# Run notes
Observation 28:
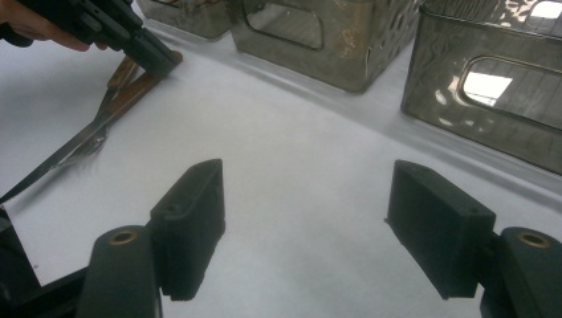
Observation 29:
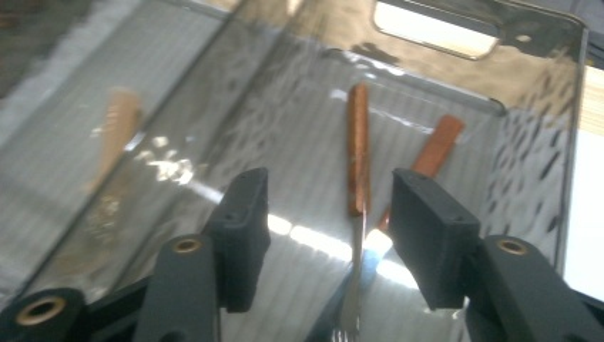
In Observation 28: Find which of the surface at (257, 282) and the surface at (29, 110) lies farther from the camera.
surface at (29, 110)
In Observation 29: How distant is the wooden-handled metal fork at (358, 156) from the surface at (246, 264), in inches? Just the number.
5.9
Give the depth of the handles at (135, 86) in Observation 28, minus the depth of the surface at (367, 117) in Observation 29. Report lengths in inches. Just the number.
1.9
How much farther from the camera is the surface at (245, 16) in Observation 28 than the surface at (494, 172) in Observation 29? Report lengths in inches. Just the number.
1.9
